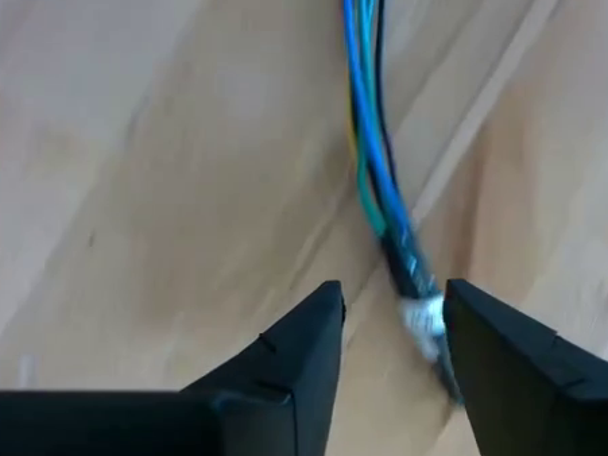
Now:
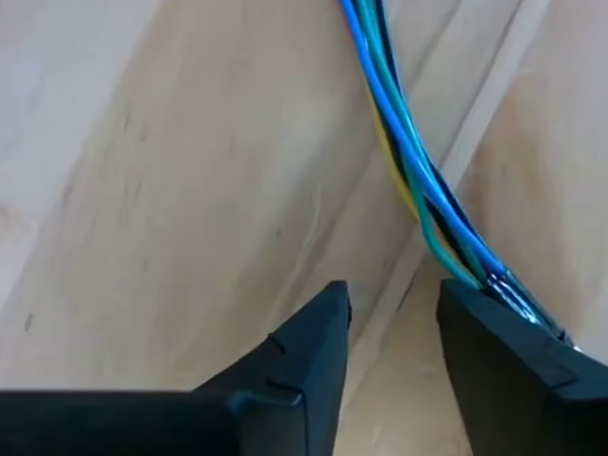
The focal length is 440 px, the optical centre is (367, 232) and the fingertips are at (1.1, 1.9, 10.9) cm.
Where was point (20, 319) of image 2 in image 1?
[84, 239]
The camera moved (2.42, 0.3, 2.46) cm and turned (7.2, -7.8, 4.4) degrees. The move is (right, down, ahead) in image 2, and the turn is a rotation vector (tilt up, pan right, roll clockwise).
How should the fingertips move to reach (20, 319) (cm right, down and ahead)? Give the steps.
In image 1: (84, 239)
Lens distortion: small
Corrected for the turn = (84, 239) rotated by (-7.2, 7.8, -4.4) degrees = (163, 310)
Disparity in x = 163 - 20 = 143 px
Pixels from centre = 163 - 367 = -204 px
Depth = (focal length × move right - pixels from centre × move ahead) / disparity = (440 × 2.42 - (-204) × 2.46) / 143 = (1064.8 - (-501.84)) / 143 = 1566.64 / 143 = 11.0 cm
Right of the camera = (x - centre x) × depth / focal length = (20 - 367) × 11.0 / 440 = -8.7 cm
Down from the camera = (y - centre y) × depth / focal length = (319 - 232) × 11.0 / 440 = 2.2 cm
Offset = (right, down, depth) - fingertips = (-8.7, 2.2, 11.0) - (1.1, 1.9, 10.9) = (-9.8, 0.3, 0.1) cm
Between the fingers? no
